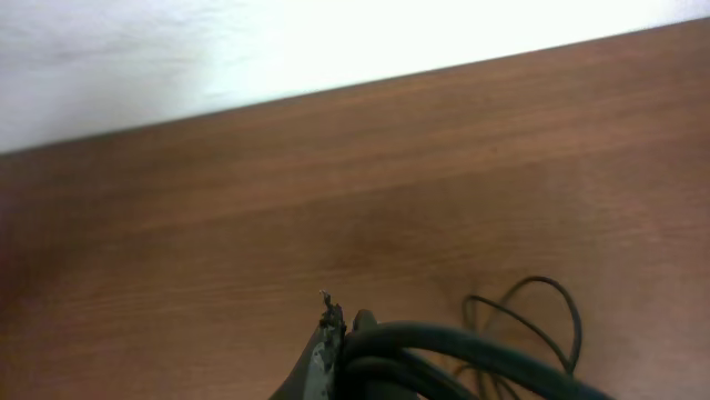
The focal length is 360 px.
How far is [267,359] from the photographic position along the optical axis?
0.346 meters

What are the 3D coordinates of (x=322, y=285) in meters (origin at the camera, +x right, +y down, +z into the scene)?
(-0.034, 0.085, 0.366)

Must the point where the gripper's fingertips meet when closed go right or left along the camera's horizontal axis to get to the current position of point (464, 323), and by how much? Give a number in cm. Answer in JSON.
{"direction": "right", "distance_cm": 10.2}

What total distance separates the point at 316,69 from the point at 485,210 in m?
0.252

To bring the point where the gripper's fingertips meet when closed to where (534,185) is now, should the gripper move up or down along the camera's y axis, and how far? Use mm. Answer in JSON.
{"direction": "up", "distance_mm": 50}

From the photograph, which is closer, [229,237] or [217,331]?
[217,331]

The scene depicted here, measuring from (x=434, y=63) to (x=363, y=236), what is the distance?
23.3cm

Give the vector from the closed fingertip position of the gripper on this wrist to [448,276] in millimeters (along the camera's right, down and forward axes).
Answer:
(92, 40, 258)

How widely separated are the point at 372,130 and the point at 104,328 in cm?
36.3

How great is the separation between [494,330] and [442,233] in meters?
0.102

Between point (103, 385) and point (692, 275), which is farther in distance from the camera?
point (103, 385)

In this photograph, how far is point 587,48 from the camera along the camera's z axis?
1.418ft

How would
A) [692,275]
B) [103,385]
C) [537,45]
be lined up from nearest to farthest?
[692,275] → [103,385] → [537,45]

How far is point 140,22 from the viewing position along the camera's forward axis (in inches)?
13.64

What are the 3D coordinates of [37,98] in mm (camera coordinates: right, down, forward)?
(-370, -119, 414)

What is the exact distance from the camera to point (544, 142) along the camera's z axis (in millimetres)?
393

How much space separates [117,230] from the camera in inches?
16.66

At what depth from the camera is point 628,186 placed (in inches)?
14.27

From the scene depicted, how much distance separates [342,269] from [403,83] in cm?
24.1

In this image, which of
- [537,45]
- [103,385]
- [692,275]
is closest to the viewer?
[692,275]

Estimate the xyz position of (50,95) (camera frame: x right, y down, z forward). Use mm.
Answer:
(-354, -122, 414)

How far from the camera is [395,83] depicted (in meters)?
0.451

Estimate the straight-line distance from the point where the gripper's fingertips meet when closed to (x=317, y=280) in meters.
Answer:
0.280

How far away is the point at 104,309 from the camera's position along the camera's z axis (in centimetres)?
38.7

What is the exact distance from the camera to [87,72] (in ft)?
1.284

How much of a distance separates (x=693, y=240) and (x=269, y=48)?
464mm

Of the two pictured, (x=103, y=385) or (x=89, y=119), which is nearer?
(x=103, y=385)
